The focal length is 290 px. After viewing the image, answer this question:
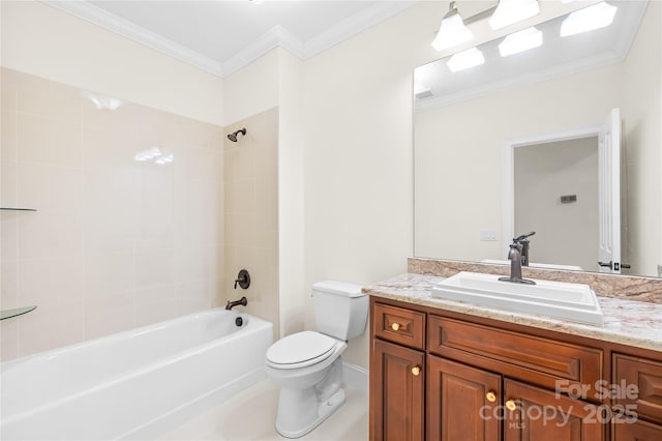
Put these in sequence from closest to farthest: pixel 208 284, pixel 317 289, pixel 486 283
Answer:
pixel 486 283, pixel 317 289, pixel 208 284

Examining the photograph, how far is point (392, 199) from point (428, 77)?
0.77 metres

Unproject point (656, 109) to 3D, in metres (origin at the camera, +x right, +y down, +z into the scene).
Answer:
(1.30, -0.44, 1.15)

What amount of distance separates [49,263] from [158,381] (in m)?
1.03

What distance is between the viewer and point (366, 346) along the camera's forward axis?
6.73ft

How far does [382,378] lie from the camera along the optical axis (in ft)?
4.31

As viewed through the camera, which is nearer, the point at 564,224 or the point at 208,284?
the point at 564,224

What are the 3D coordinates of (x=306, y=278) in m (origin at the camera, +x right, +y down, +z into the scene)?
(-0.20, 0.49, 2.42)

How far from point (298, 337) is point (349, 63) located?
1.97 metres

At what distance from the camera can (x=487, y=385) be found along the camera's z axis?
1045 mm

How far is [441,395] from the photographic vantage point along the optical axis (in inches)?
45.1

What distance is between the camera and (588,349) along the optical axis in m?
0.88

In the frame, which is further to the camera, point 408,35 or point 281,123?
point 281,123

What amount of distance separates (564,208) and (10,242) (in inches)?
117

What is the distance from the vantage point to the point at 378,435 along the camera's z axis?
4.34 feet

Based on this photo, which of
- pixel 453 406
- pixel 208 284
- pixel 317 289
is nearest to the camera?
pixel 453 406

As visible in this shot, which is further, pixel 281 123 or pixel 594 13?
pixel 281 123

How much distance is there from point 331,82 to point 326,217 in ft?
3.45

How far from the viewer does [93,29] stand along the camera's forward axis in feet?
6.40

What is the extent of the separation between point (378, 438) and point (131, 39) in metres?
2.99

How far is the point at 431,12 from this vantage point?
5.65 ft

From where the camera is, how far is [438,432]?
115 centimetres

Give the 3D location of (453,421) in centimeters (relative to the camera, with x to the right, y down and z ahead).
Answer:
(48, 78, 111)
